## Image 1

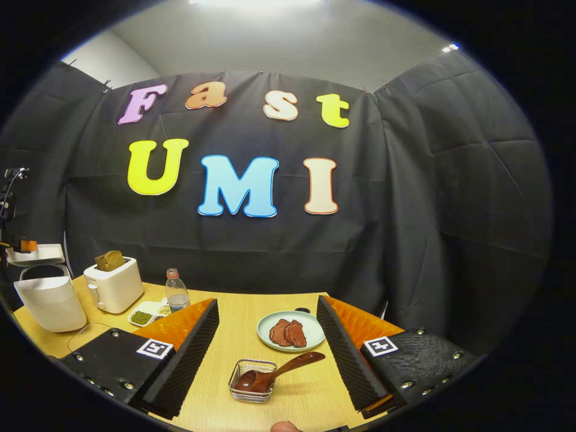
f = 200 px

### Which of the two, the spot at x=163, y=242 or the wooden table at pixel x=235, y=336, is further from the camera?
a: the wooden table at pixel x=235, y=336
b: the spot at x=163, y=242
b

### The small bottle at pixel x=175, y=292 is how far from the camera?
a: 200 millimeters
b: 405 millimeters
b

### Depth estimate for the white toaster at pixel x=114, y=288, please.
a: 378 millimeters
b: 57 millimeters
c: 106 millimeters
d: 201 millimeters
a

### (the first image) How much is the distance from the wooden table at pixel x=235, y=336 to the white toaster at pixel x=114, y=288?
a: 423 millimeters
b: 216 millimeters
a

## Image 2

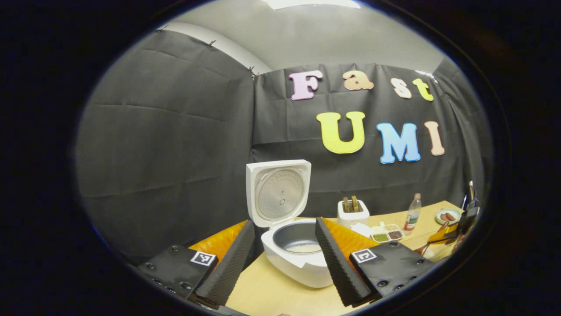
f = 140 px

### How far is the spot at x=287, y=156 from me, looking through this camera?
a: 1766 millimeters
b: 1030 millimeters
b

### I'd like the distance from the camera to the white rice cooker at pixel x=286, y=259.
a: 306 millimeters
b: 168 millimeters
a

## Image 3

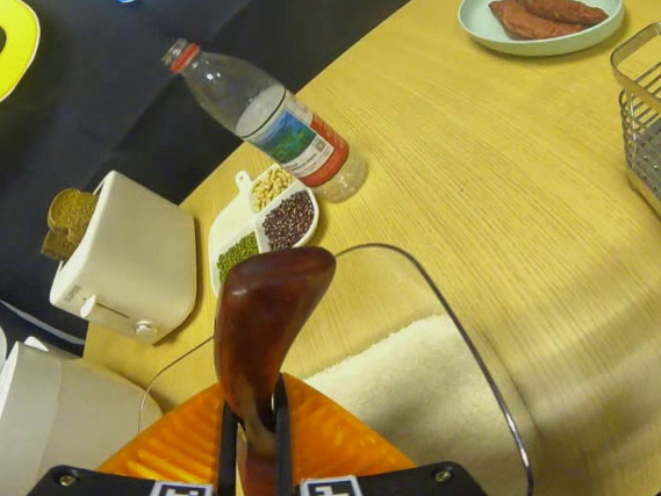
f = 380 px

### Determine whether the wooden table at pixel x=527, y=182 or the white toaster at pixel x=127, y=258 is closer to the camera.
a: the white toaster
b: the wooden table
b

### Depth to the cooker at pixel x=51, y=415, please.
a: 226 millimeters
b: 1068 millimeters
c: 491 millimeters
a

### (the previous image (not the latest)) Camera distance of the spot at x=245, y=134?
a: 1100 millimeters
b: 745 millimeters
a

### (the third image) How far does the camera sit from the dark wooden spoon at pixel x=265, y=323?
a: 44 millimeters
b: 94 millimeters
b

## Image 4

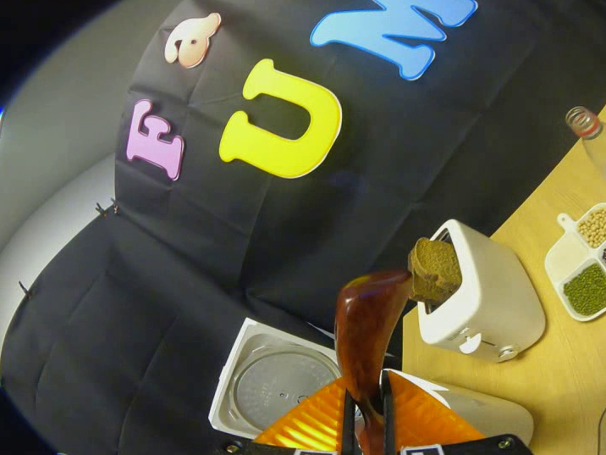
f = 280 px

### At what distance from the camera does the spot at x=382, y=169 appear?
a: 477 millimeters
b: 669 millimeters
b

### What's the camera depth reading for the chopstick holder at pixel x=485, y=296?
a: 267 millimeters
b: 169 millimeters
a

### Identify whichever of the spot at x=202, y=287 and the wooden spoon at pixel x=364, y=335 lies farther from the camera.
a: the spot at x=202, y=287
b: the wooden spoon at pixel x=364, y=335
a

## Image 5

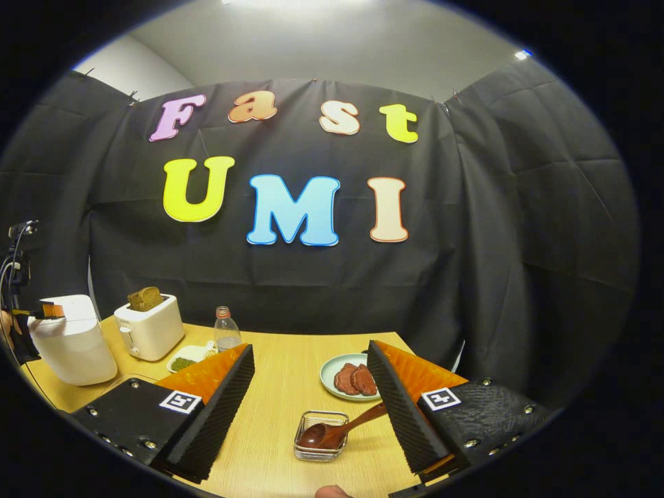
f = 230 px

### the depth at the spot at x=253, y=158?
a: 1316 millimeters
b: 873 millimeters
b

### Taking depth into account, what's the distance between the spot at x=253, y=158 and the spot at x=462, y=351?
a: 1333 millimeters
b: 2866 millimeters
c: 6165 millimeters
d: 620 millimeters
a

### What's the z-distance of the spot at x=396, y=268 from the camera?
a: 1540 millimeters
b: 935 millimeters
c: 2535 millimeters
b

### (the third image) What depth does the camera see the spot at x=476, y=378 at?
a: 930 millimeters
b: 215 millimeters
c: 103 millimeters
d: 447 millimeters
b

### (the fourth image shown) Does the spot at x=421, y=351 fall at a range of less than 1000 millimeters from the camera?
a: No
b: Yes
b

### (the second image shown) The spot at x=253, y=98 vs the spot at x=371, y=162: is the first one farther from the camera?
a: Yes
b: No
a

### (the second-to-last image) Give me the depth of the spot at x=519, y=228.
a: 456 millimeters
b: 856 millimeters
a

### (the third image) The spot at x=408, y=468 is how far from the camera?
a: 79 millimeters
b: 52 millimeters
a

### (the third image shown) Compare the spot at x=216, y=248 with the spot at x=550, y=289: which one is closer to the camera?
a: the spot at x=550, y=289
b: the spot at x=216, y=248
a

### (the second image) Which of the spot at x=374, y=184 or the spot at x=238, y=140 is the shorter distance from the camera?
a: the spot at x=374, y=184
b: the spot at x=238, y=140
a

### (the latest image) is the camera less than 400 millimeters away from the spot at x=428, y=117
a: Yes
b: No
b

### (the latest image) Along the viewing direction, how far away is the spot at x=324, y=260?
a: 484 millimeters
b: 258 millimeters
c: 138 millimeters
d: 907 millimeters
d

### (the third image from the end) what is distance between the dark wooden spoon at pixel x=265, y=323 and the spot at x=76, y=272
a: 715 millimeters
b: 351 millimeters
b

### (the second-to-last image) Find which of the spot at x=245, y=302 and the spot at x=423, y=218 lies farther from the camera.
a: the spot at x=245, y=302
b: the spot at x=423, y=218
a

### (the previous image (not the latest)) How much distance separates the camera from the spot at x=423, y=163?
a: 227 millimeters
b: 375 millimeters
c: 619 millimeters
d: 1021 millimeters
c

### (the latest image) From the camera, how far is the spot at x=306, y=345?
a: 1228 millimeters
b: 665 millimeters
b

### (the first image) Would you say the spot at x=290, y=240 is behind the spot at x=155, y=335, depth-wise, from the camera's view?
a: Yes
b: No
a

